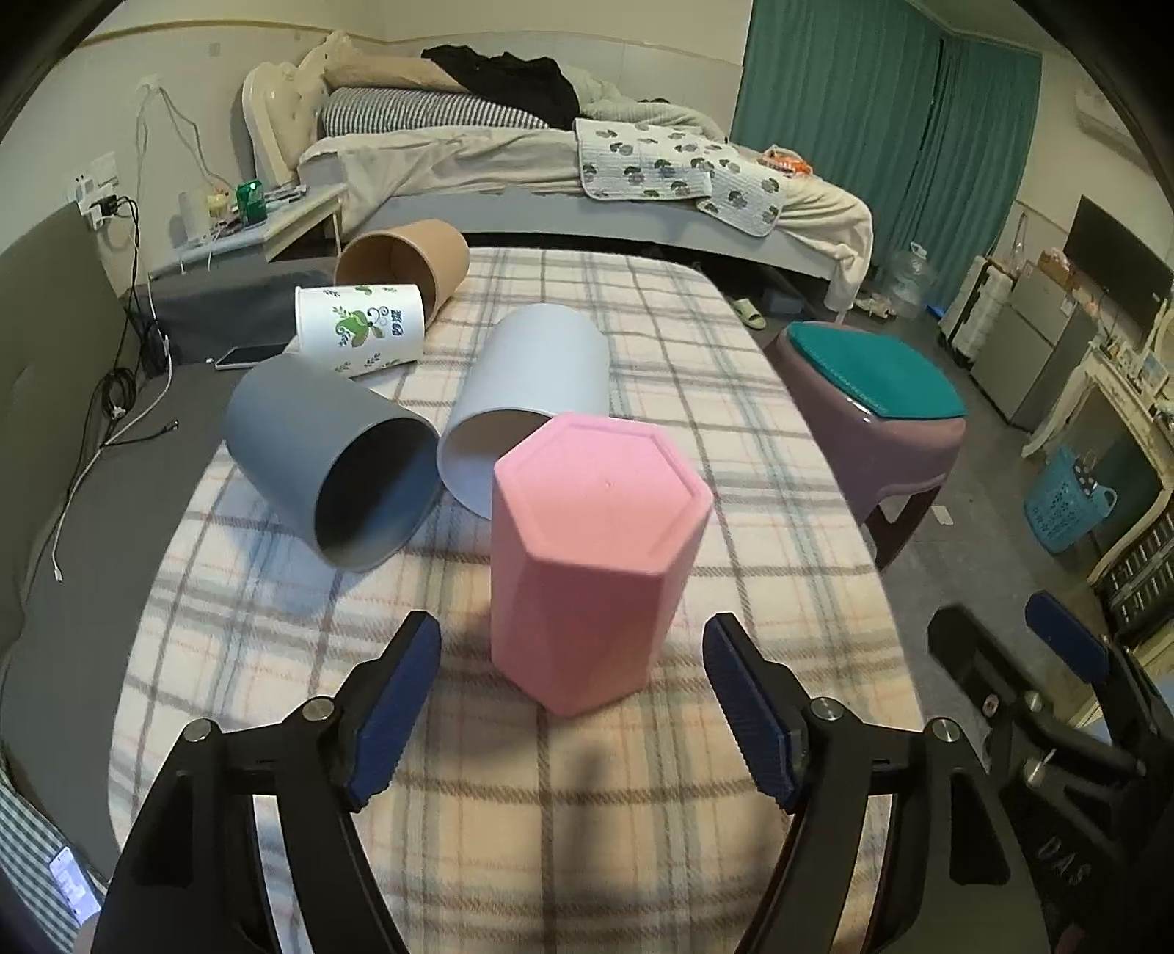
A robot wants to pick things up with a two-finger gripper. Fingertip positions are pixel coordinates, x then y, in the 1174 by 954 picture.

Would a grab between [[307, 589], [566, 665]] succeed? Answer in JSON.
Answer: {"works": false, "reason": "slips"}

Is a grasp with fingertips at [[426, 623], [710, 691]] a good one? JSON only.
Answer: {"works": false, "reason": "slips"}

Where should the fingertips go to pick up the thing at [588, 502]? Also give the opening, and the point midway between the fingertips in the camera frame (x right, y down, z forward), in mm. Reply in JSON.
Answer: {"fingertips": [[460, 536], [715, 589]], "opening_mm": 75, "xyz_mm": [5, 17, 126]}

